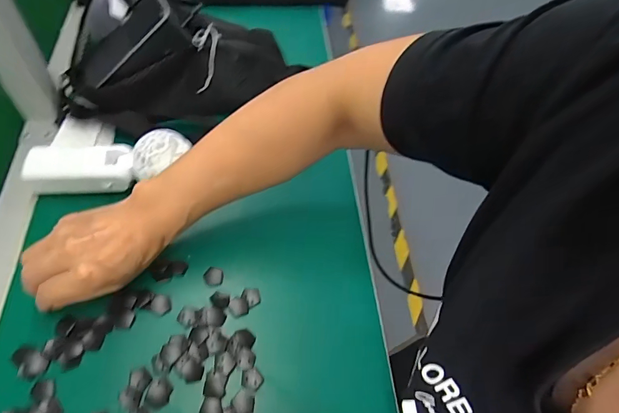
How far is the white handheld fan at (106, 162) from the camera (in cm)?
40.2
